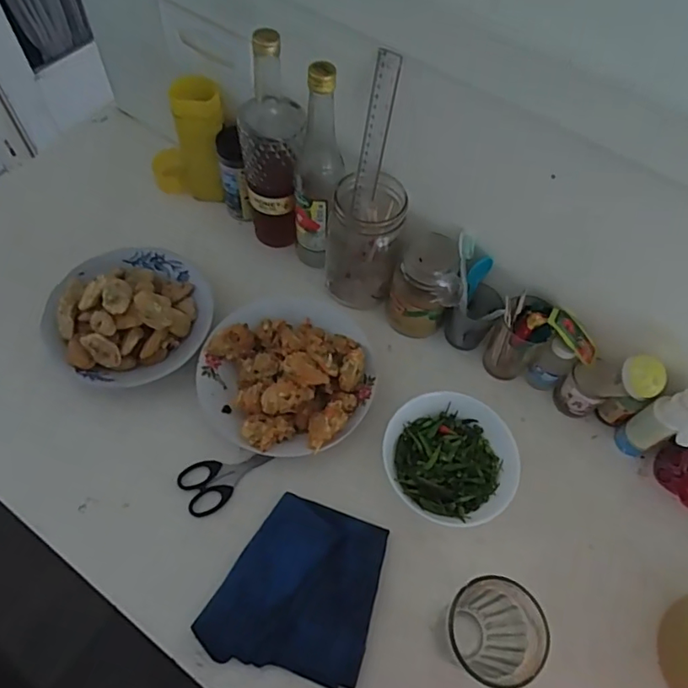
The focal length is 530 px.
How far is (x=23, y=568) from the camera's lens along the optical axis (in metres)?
1.186

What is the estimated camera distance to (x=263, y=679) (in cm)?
49.8

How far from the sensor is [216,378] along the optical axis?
0.622m

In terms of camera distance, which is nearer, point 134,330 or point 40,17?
point 134,330

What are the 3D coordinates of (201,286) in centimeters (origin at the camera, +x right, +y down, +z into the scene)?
(-18.1, -7.3, 67.6)

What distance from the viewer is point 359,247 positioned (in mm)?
659

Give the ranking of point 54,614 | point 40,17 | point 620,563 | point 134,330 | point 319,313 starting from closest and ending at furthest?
point 620,563, point 134,330, point 319,313, point 54,614, point 40,17

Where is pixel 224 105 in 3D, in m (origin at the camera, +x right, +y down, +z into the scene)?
(-0.151, -0.302, 0.679)

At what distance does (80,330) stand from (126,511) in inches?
8.46

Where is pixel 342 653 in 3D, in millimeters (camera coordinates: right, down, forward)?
(-1, 295, 509)

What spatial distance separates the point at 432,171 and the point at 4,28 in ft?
4.725

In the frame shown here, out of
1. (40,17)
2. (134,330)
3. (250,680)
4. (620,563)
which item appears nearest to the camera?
(250,680)

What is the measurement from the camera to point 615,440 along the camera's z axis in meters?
0.635

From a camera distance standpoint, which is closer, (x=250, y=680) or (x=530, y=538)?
(x=250, y=680)

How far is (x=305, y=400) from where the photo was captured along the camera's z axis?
589 mm

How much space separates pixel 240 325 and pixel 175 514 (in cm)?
22.3

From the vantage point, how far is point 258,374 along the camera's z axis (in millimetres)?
616

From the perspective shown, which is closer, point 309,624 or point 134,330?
point 309,624

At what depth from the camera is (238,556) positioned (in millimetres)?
544

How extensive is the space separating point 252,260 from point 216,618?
17.96 inches

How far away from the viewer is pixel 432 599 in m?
0.532

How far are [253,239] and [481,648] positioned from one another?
1.886ft

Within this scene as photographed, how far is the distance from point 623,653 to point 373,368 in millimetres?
385
